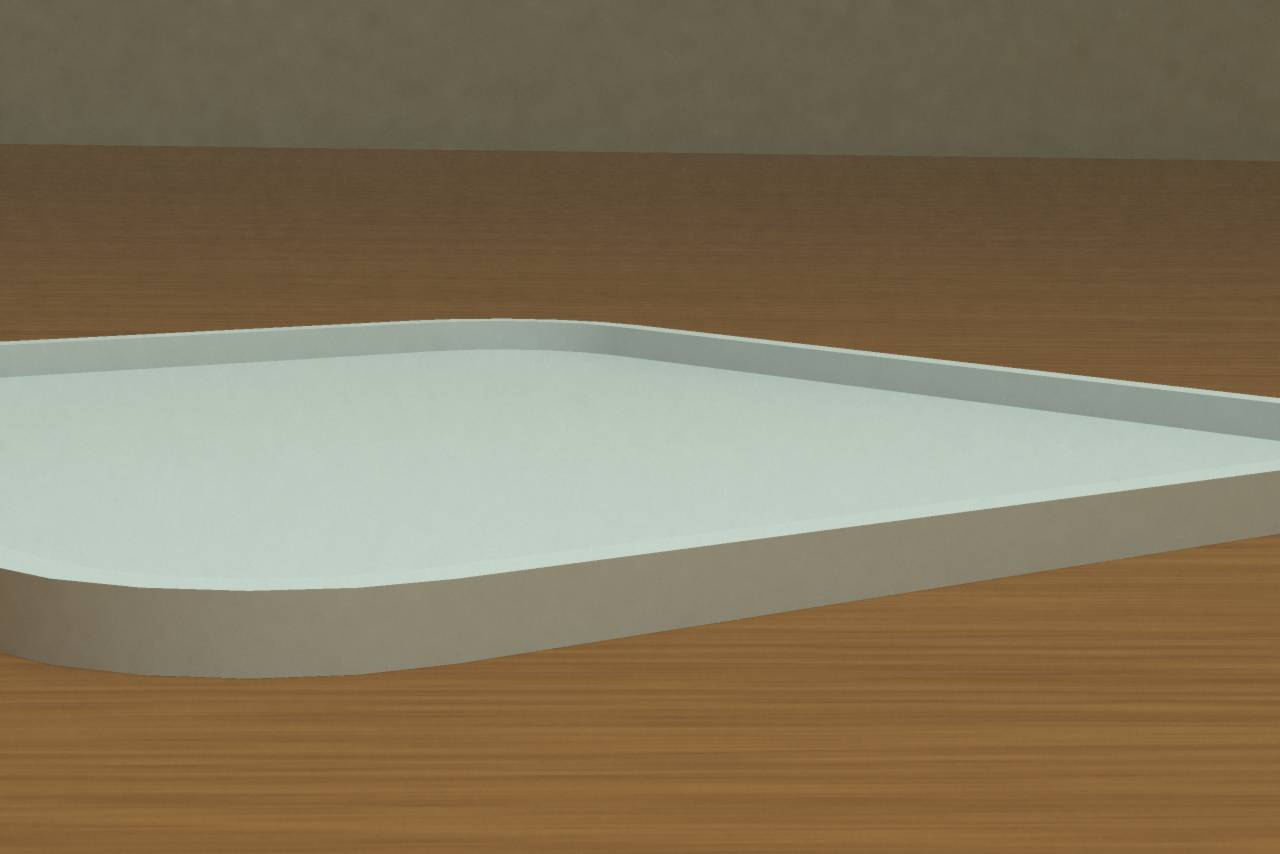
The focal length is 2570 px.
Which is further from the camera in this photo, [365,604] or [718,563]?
[718,563]

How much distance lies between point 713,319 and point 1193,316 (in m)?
0.173

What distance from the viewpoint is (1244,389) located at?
0.658 metres

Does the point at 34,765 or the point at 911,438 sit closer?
the point at 34,765

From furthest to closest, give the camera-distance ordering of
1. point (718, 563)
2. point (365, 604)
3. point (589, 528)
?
point (589, 528) > point (718, 563) > point (365, 604)

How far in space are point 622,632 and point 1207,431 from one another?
0.788 feet

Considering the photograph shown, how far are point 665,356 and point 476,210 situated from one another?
104.3cm

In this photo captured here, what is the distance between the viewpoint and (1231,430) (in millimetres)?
539

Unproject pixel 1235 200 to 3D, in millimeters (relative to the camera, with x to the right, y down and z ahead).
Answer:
(493, -188, 2132)

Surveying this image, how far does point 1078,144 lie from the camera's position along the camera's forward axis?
4056 mm

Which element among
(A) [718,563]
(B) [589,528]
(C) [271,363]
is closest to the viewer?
(A) [718,563]

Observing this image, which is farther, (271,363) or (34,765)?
(271,363)

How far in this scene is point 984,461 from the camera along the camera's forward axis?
1.615ft

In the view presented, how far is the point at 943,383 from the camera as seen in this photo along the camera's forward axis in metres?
0.601

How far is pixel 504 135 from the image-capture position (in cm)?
398.8

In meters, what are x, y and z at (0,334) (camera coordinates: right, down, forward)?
(-0.189, -0.027, 0.761)

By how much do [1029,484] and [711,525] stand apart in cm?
7.8

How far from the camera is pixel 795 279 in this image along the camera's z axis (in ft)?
3.474

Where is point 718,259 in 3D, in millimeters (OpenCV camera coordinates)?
(36, -78, 1191)

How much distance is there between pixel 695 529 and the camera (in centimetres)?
40.8

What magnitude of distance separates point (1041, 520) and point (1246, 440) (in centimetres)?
15.4

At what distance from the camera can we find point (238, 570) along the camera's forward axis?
1.202 feet

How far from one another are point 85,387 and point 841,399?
17.5 cm
